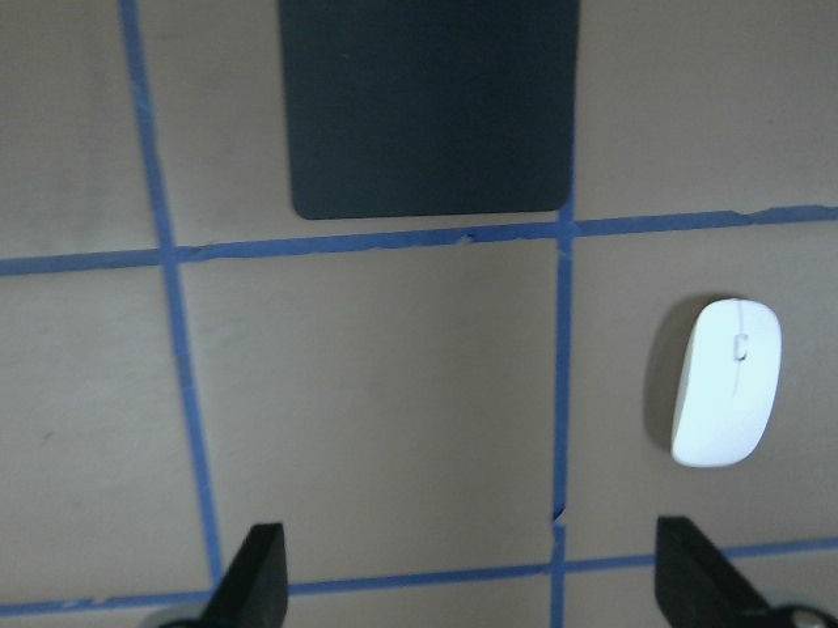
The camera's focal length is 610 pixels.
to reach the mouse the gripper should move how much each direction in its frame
right 0.179m, up 0.017m and forward 0.212m
